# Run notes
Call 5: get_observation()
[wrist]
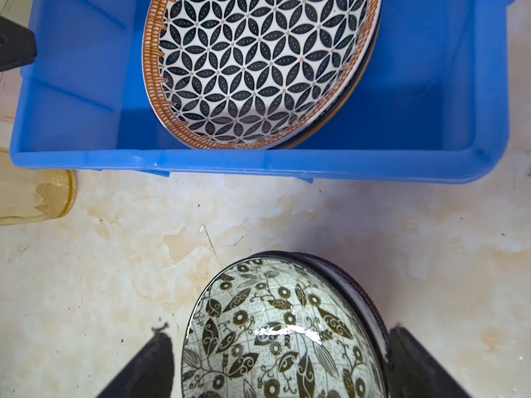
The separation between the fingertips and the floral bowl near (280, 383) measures 12.7 centimetres.
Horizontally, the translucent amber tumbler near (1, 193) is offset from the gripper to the left.
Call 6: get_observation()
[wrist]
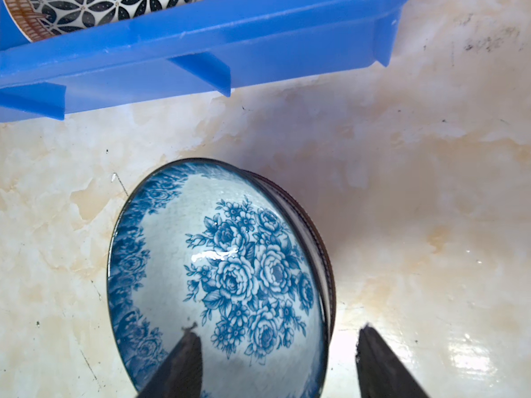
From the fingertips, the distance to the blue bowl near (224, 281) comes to 8.6 centimetres.
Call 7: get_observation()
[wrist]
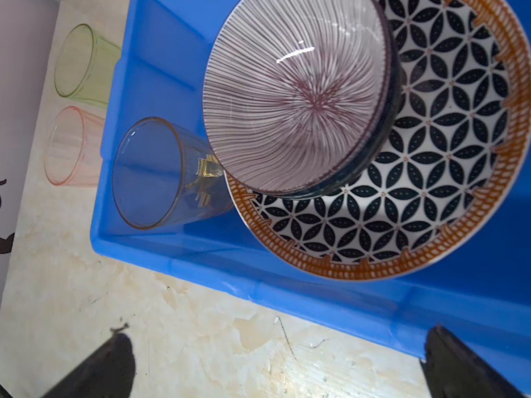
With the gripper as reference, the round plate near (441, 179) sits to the right.
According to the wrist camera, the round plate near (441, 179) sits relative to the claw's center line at 0.2 centimetres up.
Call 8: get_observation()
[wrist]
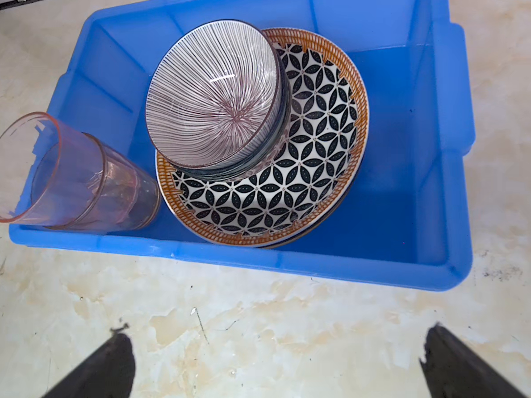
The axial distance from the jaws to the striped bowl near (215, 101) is 20.9 centimetres.
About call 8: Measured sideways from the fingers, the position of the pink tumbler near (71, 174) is 15.6 centimetres to the left.
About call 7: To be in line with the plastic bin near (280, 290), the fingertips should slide 0.3 centimetres to the right.
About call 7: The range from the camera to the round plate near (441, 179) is 18.4 centimetres.
